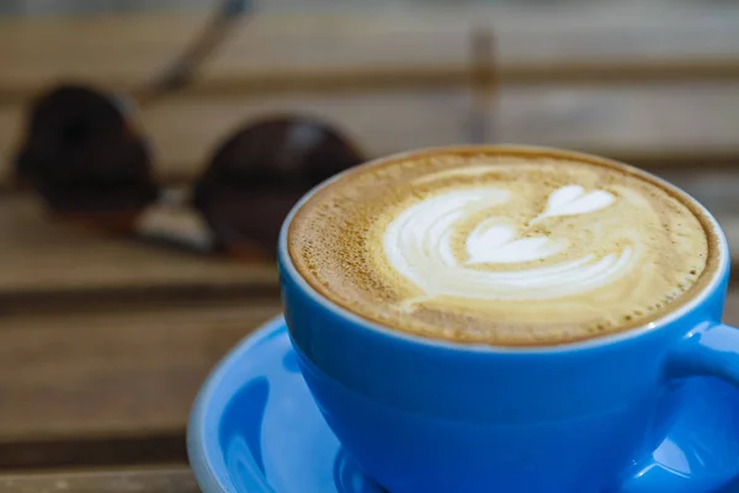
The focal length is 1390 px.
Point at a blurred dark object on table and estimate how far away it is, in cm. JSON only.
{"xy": [126, 189], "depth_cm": 50.4}
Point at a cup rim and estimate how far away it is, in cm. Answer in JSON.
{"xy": [488, 346], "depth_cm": 29.9}
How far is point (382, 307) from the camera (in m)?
0.315
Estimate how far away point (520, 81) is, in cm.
63.1
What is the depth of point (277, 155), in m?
0.490
